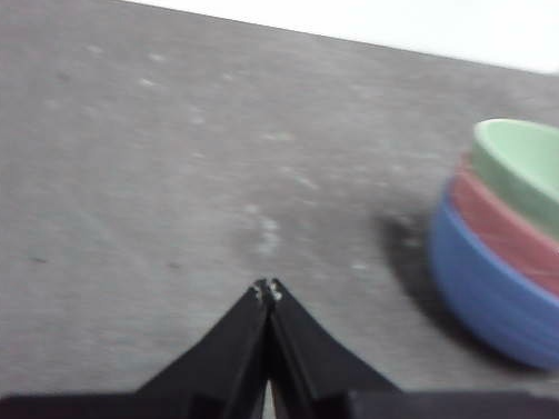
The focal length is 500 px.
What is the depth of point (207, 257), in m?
0.321
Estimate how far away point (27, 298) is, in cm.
26.1
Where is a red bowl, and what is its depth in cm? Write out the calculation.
Location: (526, 243)
Edges: (516, 269), (544, 233)
Size in pixels = √((544 - 516)² + (269 - 233)²) = 46 px
Actual size ≈ 2.3 cm
Depth = focal length × actual size / size in pixels = 500 × 2.3 / 46 = 25.0 cm
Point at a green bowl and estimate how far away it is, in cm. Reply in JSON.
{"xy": [555, 173], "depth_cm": 35.4}
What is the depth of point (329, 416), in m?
0.064
